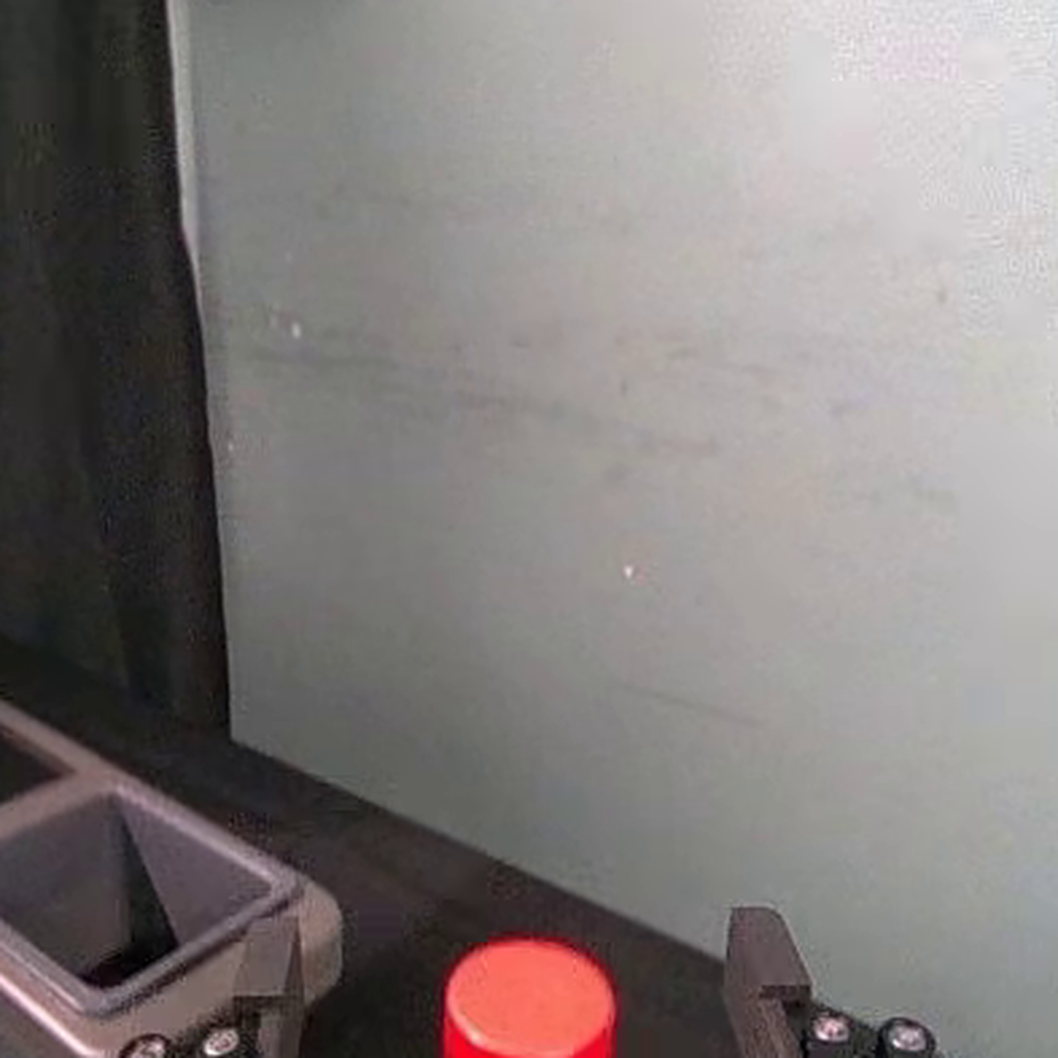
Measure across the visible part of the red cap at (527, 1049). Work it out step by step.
Actual span ≈ 3.0 cm
Edges: (440, 1049), (615, 1049)
Span in pixels = 615 − 440 = 175 px
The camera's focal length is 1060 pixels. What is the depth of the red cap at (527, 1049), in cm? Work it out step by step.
Distance = focal length × actual span / span in pixels = 1060 × 3.0 / 175 = 18.2 cm
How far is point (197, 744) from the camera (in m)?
0.59
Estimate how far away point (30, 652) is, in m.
0.70
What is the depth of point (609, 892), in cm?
87.3
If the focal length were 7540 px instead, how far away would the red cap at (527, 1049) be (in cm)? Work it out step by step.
Distance = focal length × actual span / span in pixels = 7540 × 3.0 / 175 = 129.3 cm
